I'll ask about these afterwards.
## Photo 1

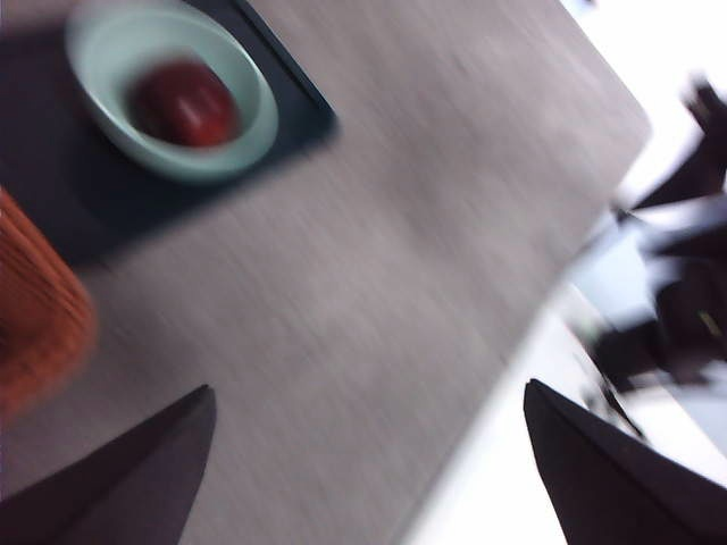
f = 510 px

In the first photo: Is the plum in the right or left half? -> Left.
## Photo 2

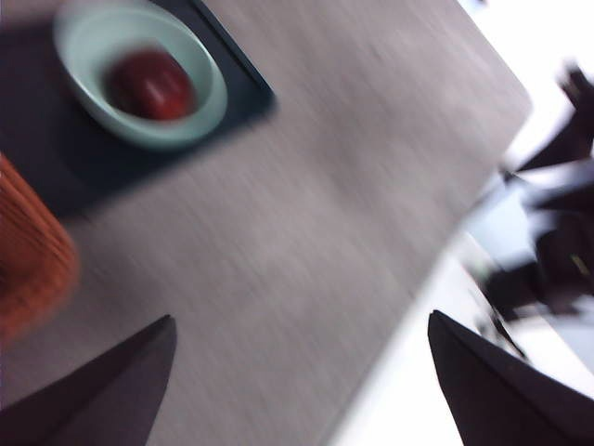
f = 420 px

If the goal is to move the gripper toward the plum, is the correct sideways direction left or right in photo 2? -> Left.
